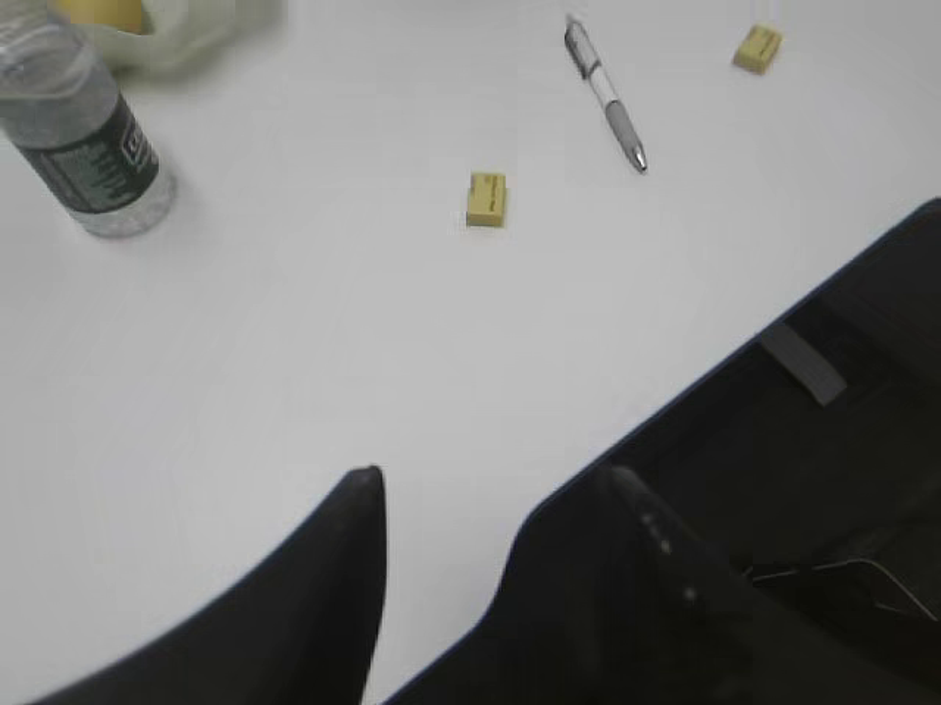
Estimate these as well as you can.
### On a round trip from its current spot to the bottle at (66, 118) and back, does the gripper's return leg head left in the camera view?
no

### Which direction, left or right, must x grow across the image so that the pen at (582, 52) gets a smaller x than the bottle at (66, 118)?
left

